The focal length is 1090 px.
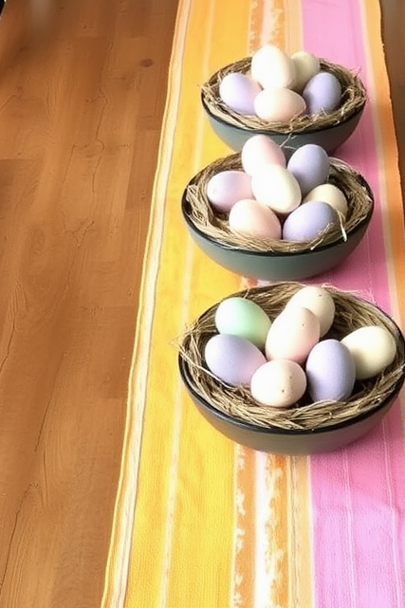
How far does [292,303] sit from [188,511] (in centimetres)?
24

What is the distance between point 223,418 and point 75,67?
2.84ft

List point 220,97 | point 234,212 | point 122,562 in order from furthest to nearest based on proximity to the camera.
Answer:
1. point 220,97
2. point 234,212
3. point 122,562

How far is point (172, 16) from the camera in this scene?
1882mm

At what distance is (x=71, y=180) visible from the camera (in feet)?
5.03

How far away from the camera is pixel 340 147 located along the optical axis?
5.04 ft

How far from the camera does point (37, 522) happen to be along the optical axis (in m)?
1.08

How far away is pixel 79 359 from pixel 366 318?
332mm

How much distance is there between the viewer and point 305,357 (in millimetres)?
1104

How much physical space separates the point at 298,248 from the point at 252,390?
0.26 m

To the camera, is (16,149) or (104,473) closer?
(104,473)

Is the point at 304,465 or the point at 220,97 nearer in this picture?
the point at 304,465

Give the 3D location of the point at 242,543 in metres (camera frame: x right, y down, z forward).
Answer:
(0.04, 0.23, 1.03)

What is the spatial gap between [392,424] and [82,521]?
34 centimetres

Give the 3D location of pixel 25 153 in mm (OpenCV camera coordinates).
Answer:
(-246, -206, 1583)

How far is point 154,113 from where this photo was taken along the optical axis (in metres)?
1.66

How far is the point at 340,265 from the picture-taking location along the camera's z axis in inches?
53.1

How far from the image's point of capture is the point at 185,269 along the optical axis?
136cm

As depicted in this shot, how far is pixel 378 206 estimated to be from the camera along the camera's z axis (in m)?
1.45

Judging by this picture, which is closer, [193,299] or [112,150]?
[193,299]

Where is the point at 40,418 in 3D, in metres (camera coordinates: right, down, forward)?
(-0.18, 0.13, 1.19)

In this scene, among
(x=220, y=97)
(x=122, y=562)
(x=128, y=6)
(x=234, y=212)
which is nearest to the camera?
(x=122, y=562)

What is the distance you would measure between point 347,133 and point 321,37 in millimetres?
345
